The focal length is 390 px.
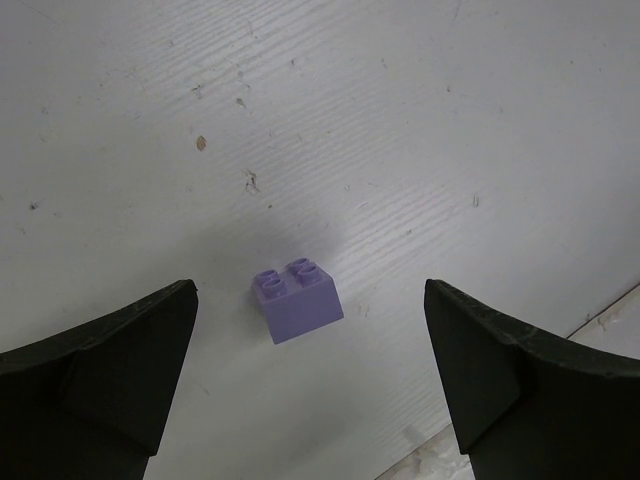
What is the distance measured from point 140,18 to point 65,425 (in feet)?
0.486

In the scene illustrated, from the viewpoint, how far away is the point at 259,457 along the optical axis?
201 mm

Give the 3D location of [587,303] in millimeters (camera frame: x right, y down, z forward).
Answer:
(169, 37, 248)

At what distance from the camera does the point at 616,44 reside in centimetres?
21.9

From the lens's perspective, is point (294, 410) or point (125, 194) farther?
point (294, 410)

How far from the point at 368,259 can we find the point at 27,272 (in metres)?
0.149

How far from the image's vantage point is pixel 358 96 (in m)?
0.183

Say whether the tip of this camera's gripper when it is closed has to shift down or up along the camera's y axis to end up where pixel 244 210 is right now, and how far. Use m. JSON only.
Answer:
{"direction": "up", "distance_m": 0.032}

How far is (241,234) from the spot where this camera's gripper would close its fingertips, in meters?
0.048

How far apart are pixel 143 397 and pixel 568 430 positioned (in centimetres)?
10.2

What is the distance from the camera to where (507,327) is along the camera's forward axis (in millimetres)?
94

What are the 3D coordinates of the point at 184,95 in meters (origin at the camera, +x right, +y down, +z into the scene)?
(-0.058, -0.063, 0.162)

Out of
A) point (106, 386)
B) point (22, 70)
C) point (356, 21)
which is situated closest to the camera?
point (106, 386)

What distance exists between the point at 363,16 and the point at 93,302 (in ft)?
0.571

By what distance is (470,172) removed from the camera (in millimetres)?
207

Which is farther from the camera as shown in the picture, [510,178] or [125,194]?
[510,178]

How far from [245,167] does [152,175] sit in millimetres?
39

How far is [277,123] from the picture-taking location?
0.175m

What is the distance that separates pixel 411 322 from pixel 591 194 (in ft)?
0.447

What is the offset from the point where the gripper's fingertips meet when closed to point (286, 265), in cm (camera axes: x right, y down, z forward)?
(-1.2, -0.7, 3.8)

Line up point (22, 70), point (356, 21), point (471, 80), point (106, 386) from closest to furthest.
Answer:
1. point (106, 386)
2. point (22, 70)
3. point (356, 21)
4. point (471, 80)

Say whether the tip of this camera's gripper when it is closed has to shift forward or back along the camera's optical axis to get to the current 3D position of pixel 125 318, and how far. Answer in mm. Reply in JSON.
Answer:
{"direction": "back", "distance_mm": 45}

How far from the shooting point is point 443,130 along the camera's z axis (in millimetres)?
198

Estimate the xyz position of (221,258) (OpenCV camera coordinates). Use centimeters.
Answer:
(-4.6, 0.6, 17.8)

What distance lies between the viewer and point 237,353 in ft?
0.617

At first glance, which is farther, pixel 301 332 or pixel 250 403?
pixel 250 403

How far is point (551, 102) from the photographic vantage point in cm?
21.4
